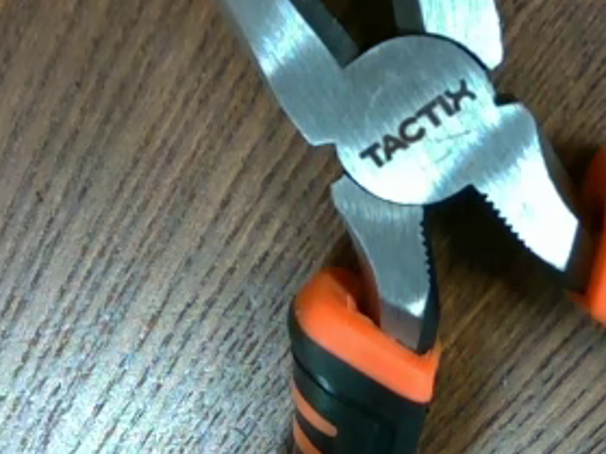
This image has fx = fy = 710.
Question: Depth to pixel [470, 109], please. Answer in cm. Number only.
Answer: 6.5

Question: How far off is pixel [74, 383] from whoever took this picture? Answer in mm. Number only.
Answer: 99

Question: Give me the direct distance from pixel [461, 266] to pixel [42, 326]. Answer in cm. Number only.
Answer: 5.7

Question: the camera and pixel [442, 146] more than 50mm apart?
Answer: yes

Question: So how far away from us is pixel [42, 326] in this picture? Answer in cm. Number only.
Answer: 9.8

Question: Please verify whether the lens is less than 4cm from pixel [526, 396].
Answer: no

